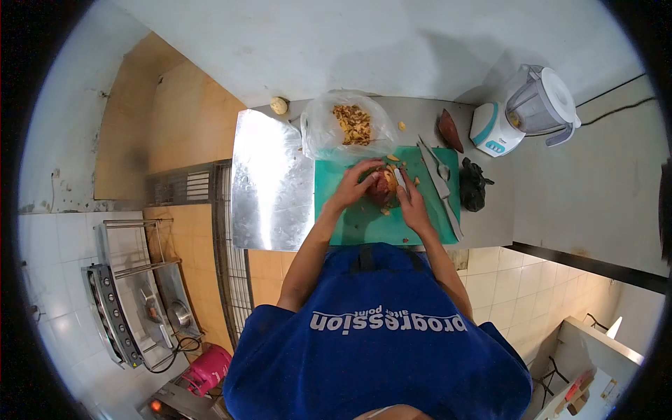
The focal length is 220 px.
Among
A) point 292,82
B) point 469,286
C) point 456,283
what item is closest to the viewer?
point 456,283

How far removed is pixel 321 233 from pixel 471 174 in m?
0.458

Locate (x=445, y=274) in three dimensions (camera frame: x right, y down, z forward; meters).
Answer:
(0.230, 0.145, 0.452)

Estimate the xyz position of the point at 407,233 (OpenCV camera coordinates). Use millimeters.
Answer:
(179, 64, 623)

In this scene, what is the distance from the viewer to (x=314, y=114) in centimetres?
53.4

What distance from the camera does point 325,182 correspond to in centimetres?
64.3

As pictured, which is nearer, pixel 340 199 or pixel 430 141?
pixel 340 199

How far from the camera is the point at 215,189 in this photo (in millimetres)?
1511

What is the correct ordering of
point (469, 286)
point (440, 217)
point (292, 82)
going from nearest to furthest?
point (292, 82)
point (440, 217)
point (469, 286)

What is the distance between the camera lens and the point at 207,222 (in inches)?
59.87

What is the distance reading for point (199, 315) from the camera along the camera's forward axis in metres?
1.472

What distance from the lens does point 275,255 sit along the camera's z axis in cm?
153.1

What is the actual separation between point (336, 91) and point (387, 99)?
0.178 metres

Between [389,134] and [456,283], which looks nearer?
[456,283]

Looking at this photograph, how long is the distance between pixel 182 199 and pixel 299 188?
173.2 cm

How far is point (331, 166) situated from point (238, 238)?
397mm

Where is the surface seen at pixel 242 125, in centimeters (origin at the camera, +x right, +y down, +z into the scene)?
(-38.1, -31.7, 66.5)

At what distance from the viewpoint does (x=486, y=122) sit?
519 mm

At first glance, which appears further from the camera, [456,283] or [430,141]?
[430,141]

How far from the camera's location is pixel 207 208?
1.514m

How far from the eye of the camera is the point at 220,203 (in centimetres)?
150.5

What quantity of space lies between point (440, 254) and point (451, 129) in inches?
15.15

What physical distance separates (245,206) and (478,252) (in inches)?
61.45
